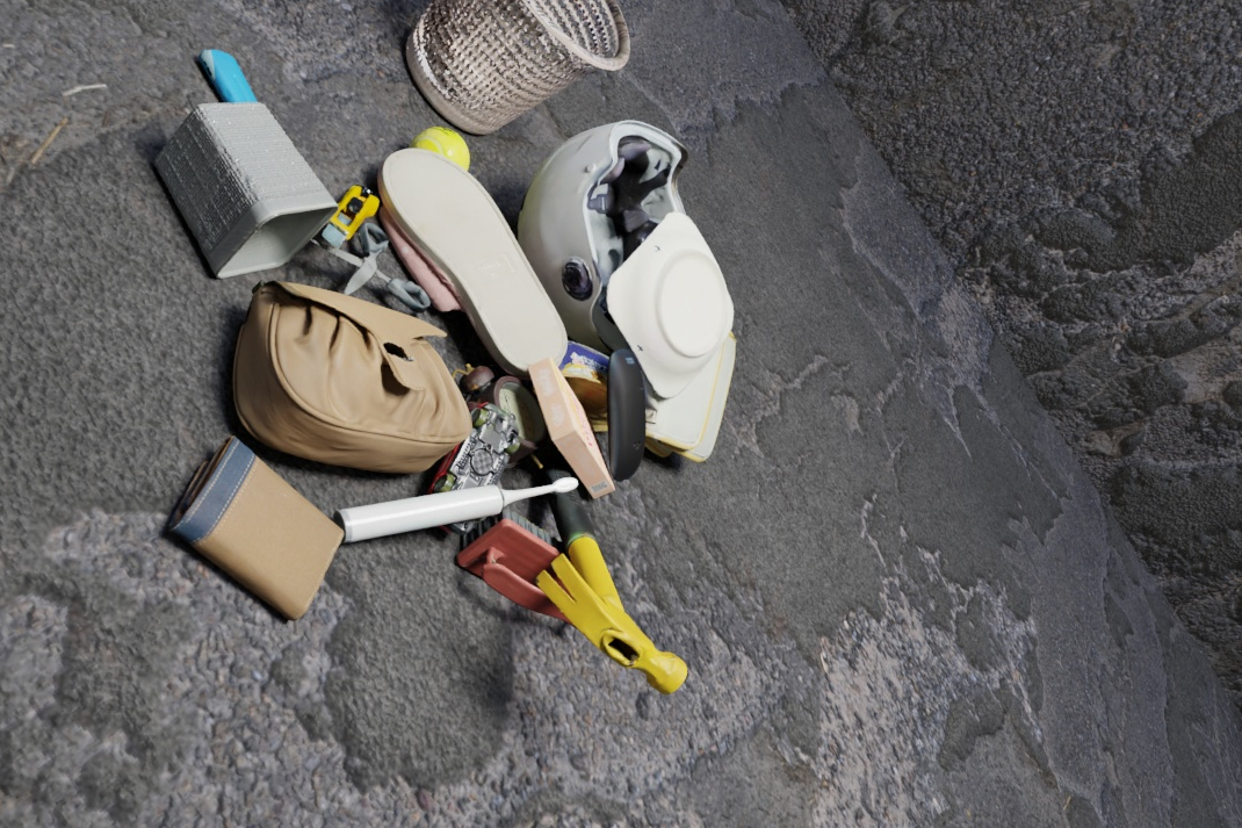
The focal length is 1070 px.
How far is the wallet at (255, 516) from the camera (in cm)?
76.2
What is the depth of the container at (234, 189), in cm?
87.1
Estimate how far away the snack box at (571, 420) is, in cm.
104.2
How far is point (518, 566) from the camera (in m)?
0.901
